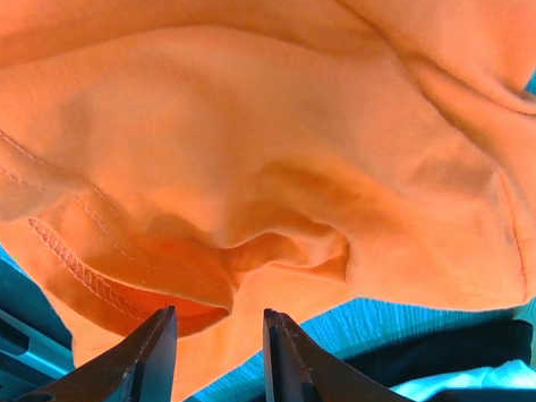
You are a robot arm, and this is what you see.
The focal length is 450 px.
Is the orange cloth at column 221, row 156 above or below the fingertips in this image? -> above
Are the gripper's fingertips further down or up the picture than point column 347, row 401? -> up
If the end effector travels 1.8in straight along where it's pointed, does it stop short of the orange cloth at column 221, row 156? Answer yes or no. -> no
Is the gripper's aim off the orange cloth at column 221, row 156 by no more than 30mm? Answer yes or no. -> no
